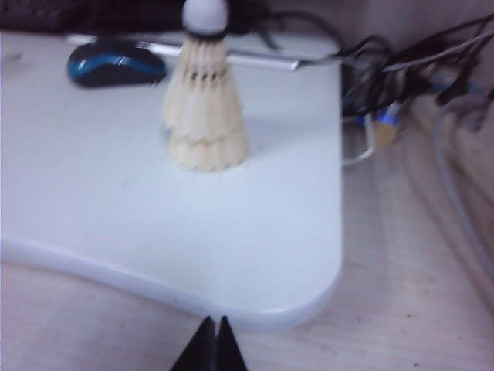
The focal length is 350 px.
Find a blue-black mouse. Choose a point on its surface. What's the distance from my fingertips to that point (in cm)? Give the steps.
Where the fingertips would meet: at (218, 321), depth: about 9.6 cm
Blue-black mouse: at (110, 62), depth: about 34.2 cm
Ahead = object depth - fingertip depth = 34.2 - 9.6 = 24.6 cm
Right of the fingertips: about -12.7 cm
Down from the fingertips: about -15.5 cm
Straight-line distance = sqrt(ahead^2 + right^2 + down^2) = sqrt(24.6^2 + (-12.7)^2 + (-15.5)^2) = 31.7 cm
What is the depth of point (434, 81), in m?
0.430
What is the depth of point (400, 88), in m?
0.446
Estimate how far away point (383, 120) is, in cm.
42.8
